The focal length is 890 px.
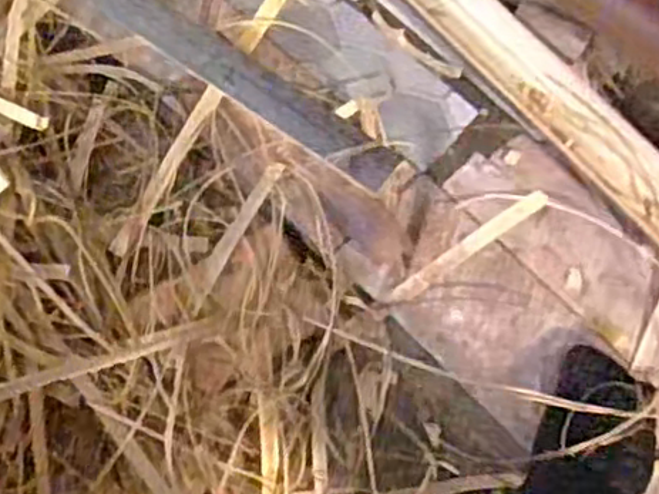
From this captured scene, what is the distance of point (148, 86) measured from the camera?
891 millimetres

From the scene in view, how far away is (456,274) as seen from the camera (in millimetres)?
878

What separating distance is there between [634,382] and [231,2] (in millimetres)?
529

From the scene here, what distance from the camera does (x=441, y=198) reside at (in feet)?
2.96

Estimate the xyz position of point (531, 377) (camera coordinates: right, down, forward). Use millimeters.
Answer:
(181, 118, 860)

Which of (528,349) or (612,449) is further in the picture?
(528,349)

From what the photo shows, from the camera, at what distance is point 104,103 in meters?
0.88

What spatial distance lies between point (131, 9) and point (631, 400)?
602mm

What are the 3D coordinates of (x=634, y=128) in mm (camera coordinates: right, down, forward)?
(289, -116, 894)

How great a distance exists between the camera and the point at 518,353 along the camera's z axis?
86.8cm

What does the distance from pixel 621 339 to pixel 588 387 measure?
7.0 centimetres

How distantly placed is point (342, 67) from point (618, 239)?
1.030ft

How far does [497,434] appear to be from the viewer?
2.780 ft

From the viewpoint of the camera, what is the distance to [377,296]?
856 mm

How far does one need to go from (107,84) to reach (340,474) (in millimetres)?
447

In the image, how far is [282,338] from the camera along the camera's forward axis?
83.7 cm

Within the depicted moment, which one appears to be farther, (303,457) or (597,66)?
(597,66)

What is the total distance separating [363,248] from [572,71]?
11.10 inches

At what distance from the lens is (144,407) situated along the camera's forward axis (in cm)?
77.9

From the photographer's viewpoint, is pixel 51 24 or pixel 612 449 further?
pixel 51 24

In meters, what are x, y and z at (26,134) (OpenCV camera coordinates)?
(-0.295, -0.109, 0.832)
